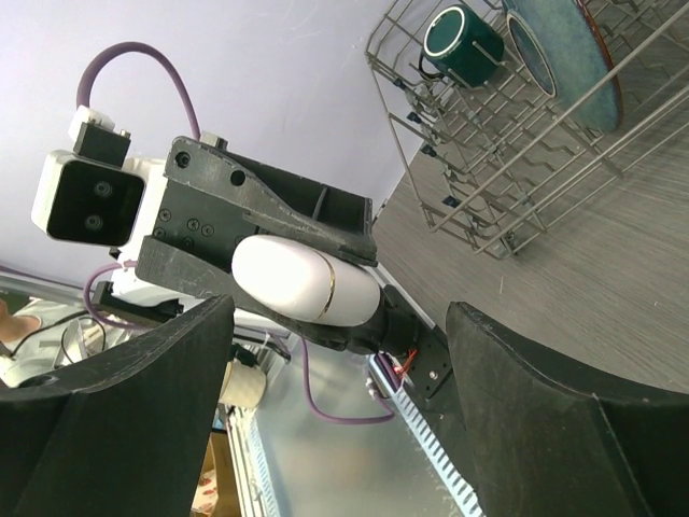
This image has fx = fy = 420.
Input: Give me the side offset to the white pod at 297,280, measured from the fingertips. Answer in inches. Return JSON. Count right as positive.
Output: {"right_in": -0.5}
